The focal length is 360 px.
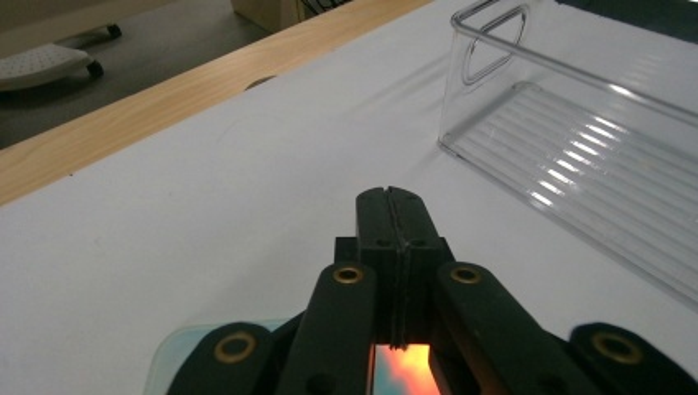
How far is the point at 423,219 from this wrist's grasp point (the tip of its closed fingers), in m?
0.04

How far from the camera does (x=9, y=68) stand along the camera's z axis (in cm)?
132.2

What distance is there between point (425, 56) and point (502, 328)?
0.27 m

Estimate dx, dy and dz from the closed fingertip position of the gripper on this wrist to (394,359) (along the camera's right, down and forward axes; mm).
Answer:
(7, 53, 18)

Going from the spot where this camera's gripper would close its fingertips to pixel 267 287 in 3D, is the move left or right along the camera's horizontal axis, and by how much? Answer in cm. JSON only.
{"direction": "left", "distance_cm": 4.7}

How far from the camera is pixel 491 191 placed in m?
0.19

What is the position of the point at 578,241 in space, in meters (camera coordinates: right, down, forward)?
(0.107, 0.021, 0.166)

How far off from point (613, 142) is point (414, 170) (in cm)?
11.6

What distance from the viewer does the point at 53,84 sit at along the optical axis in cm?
145.2

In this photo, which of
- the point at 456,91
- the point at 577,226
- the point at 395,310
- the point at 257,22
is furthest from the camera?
the point at 257,22

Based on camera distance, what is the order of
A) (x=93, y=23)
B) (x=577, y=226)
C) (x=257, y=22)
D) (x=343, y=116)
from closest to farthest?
(x=577, y=226) < (x=343, y=116) < (x=93, y=23) < (x=257, y=22)

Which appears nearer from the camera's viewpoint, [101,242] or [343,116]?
[101,242]

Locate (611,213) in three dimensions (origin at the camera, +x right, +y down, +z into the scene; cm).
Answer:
(12.7, 0.8, 17.3)

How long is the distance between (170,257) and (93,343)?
45mm

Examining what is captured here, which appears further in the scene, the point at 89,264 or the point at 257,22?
the point at 257,22

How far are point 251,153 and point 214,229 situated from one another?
56 millimetres

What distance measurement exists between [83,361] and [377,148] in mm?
172

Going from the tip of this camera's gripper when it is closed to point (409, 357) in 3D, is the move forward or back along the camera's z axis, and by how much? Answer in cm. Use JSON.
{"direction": "forward", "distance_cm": 1.8}

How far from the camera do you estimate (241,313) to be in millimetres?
153

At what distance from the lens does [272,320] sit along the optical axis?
15.1 cm

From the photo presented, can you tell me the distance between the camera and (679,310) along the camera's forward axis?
0.14 metres

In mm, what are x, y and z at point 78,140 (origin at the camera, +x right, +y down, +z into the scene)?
(-205, -43, 266)

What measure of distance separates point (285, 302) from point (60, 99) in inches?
67.23

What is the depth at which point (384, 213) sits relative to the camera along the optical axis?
0.07m

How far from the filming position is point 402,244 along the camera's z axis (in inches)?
2.45

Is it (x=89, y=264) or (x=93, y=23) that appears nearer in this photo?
(x=89, y=264)

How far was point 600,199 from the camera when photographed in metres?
0.18
